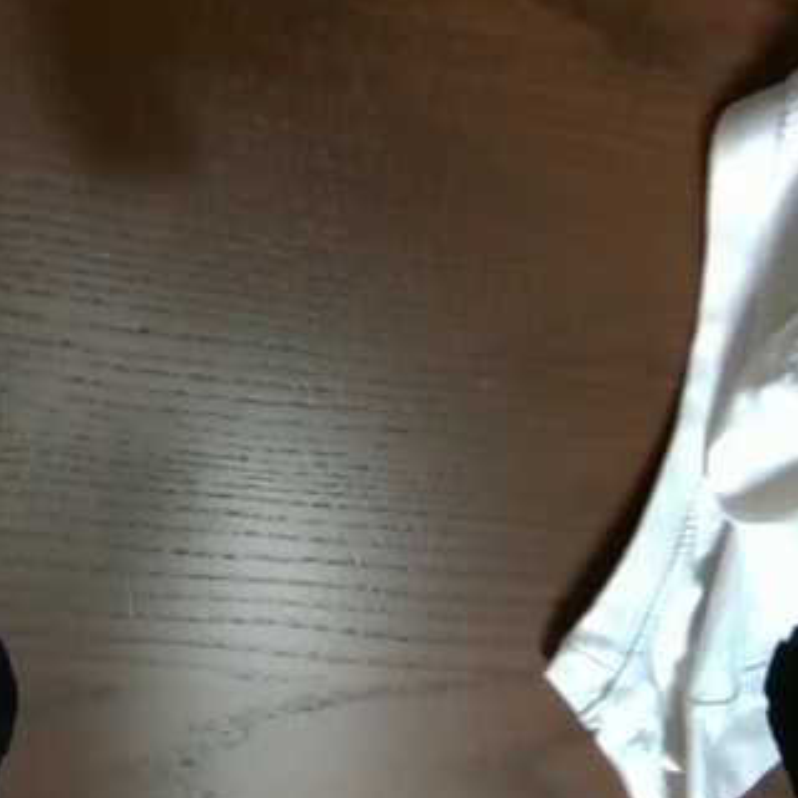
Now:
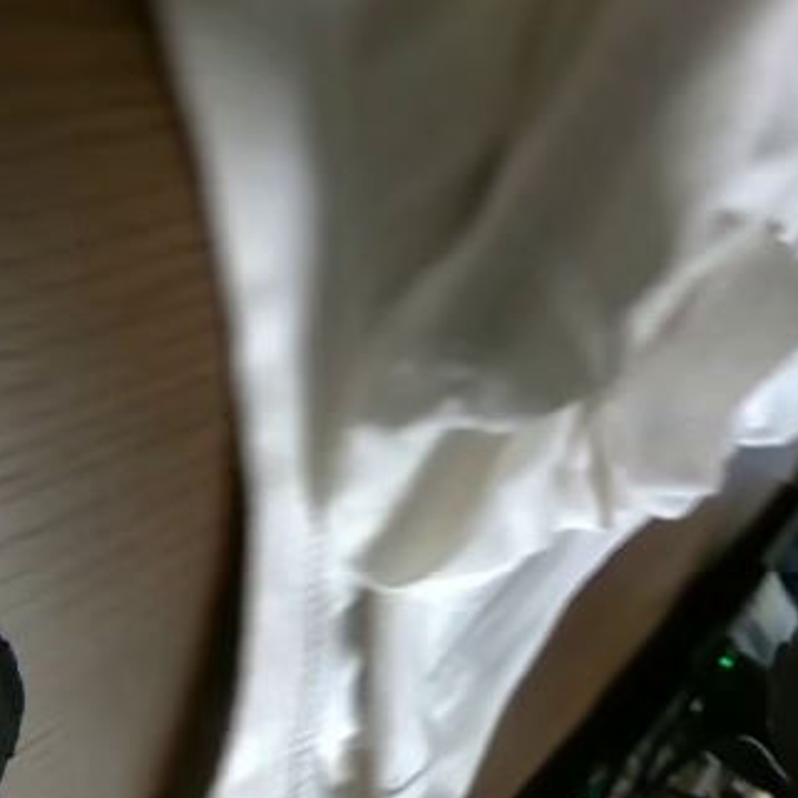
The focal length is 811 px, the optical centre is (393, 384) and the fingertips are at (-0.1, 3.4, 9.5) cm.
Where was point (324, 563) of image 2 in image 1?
[702, 496]
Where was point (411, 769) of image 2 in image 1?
[718, 692]
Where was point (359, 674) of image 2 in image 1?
[698, 605]
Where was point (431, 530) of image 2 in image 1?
[773, 503]
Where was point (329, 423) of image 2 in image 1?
[728, 392]
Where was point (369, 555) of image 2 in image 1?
[730, 499]
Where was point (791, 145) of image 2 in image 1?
out of view
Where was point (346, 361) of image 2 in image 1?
[746, 366]
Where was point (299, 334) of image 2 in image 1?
[727, 343]
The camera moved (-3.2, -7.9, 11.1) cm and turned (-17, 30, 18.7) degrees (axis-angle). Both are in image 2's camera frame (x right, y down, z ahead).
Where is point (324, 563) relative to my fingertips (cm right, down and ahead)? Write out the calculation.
Match in image 1: (702, 496)
Lens distortion: small
Corrected for the turn = (702, 496) rotated by (17, -30, -18.7) degrees = (247, 220)
Parallax in y = 220 - 563 = -343 px
Pixels from centre = 220 - 384 = -164 px
Depth = (focal length × move down - pixels from centre × move ahead) / parallax = (811 × (-7.9) - (-164) × 11.1) / (-343) = (-6406.9 - (-1820.4)) / (-343) = -4586.5 / (-343) = 13.4 cm
Right of the camera = (x - centre x) × depth / focal length = (324 - 393) × 13.4 / 811 = -1.1 cm
Down from the camera = (y - centre y) × depth / focal length = (563 - 384) × 13.4 / 811 = 3.0 cm
Offset = (right, down, depth) - fingertips = (-1.1, 3.0, 13.4) - (-0.1, 3.4, 9.5) = (-1.0, -0.4, 3.9) cm
Between the fingers? no
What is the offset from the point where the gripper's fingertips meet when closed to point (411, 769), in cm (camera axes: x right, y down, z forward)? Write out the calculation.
Match in image 1: (718, 692)
Lens distortion: small
Corrected for the turn = (718, 692) rotated by (17, -30, -18.7) degrees = (310, 385)
Parallax in y = 385 - 769 = -384 px
Pixels from centre = 385 - 384 = 1 px
Depth = (focal length × move down - pixels from centre × move ahead) / parallax = (811 × (-7.9) - 1 × 11.1) / (-384) = (-6406.9 - 11.1) / (-384) = -6418 / (-384) = 16.7 cm
Right of the camera = (x - centre x) × depth / focal length = (411 - 393) × 16.7 / 811 = 0.4 cm
Down from the camera = (y - centre y) × depth / focal length = (769 - 384) × 16.7 / 811 = 7.9 cm
Offset = (right, down, depth) - fingertips = (0.4, 7.9, 16.7) - (-0.1, 3.4, 9.5) = (0.5, 4.5, 7.2) cm
Between the fingers? no
